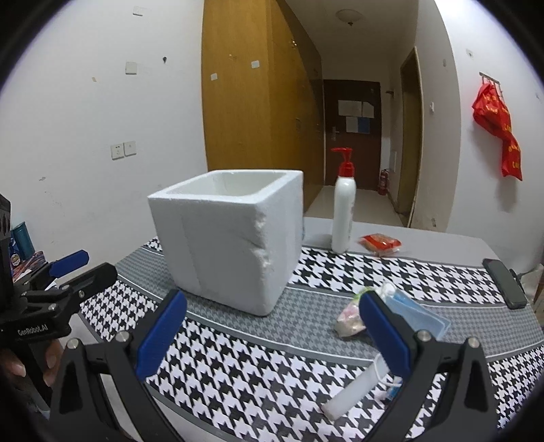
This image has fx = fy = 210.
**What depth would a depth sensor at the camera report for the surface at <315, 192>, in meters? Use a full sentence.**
The distance between the lens and the surface at <315, 192> is 3.04 metres.

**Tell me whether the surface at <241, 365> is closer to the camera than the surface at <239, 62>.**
yep

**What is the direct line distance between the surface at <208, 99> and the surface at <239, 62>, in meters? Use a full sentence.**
A straight line from the surface at <208, 99> to the surface at <239, 62> would be 0.39 metres long.

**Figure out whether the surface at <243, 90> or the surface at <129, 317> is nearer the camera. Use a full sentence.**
Checking the surface at <129, 317> against the surface at <243, 90>, the one with less depth is the surface at <129, 317>.

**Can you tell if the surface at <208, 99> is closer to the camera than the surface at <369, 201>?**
yep

